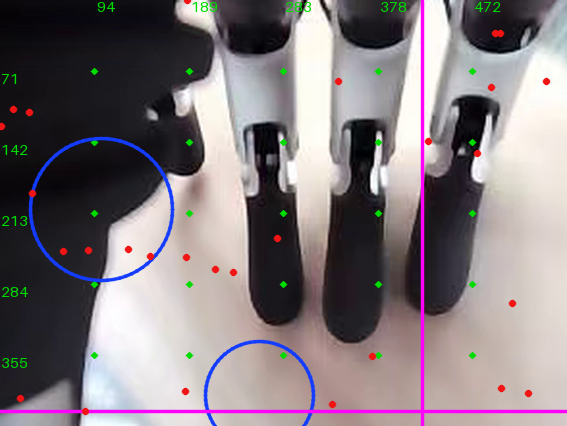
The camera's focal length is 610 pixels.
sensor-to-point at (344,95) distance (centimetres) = 13
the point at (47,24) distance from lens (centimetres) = 5
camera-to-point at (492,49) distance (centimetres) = 12
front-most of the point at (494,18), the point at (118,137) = point at (118,137)
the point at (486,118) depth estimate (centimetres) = 13
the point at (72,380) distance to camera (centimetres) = 7
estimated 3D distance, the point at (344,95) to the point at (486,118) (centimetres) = 3
